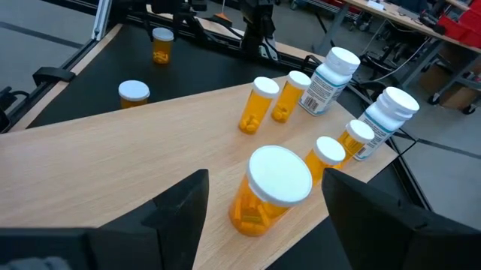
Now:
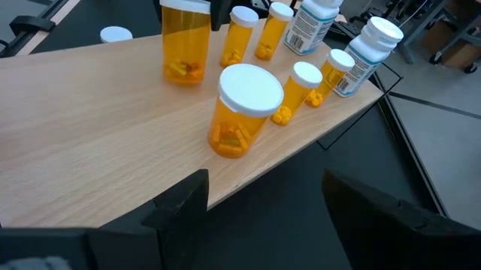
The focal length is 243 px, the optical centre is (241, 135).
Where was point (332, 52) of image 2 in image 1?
[352, 123]
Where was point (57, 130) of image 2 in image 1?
[77, 209]
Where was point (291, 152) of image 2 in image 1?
[313, 227]
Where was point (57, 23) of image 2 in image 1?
[77, 74]
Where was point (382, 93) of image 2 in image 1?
[396, 154]
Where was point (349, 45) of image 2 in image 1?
[365, 112]
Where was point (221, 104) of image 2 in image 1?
[249, 189]
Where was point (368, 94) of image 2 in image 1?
[384, 156]
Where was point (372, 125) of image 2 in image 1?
[383, 177]
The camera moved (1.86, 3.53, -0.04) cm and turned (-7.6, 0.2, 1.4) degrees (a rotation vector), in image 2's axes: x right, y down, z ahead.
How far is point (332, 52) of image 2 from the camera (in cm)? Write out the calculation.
Match in image 1: (352, 123)
Lens distortion: small
With the camera's turn undone = (352, 123) rotated by (7.6, -0.2, -1.4) degrees = (352, 88)
Shift in y = 88 − 52 = 36 px
Pixels from centre = 88 − 135 = -47 px
Depth = (focal length × move down − pixels from centre × move ahead) ÷ shift = (243 × 3.53 − (-47) × (-0.04)) ÷ 36 = (857.79 − 1.88) ÷ 36 = 855.91 ÷ 36 = 23.8 cm
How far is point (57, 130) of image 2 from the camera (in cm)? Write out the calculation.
Match in image 1: (77, 209)
Lens distortion: small
With the camera's turn undone = (77, 209) rotated by (7.6, -0.2, -1.4) degrees = (82, 179)
Shift in y = 179 − 130 = 49 px
Pixels from centre = 179 − 135 = 44 px
Depth = (focal length × move down − pixels from centre × move ahead) ÷ shift = (243 × 3.53 − 44 × (-0.04)) ÷ 49 = (857.79 − (-1.76)) ÷ 49 = 859.55 ÷ 49 = 17.5 cm
